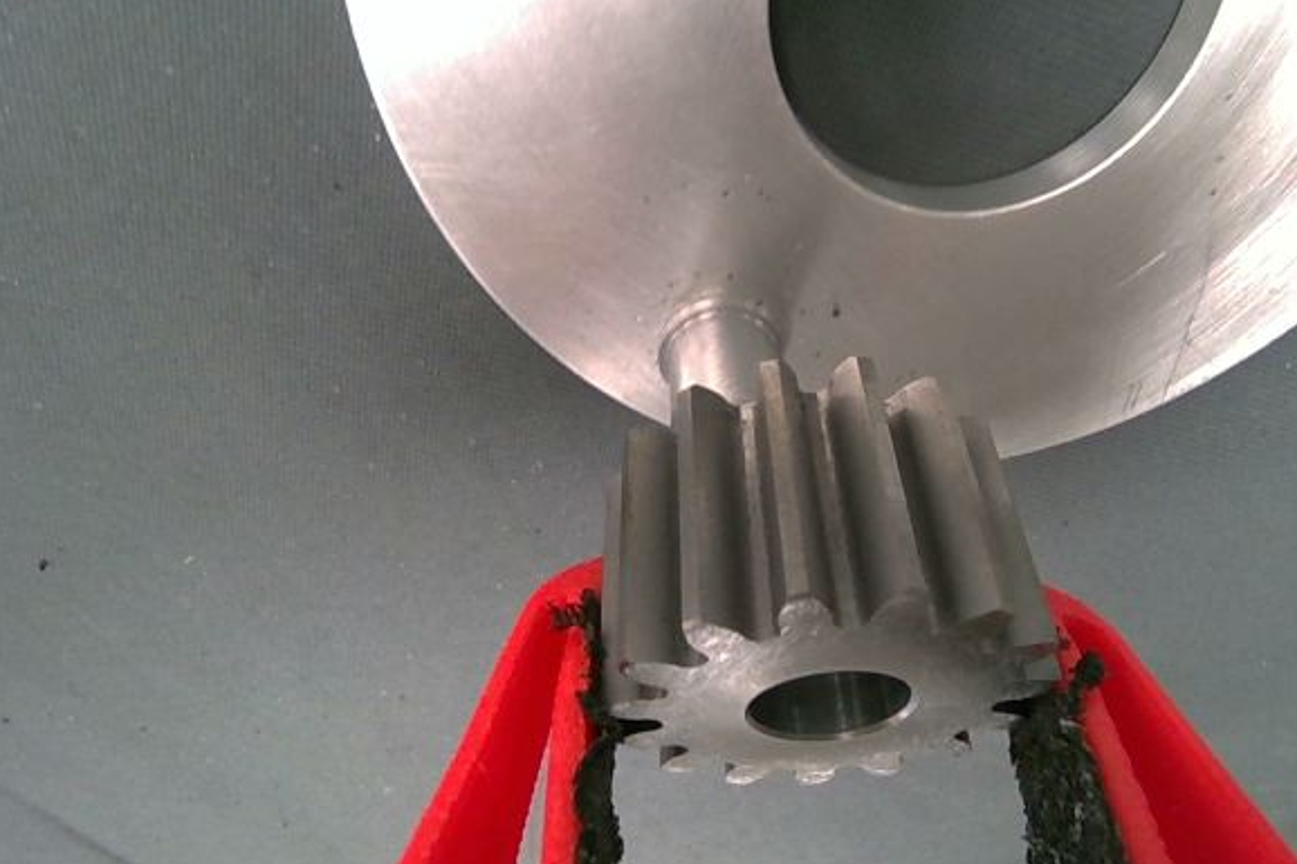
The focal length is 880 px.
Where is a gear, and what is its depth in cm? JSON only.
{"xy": [826, 604], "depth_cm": 6.7}
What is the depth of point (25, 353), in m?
0.114
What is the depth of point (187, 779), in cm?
17.5
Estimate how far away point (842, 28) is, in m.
0.098
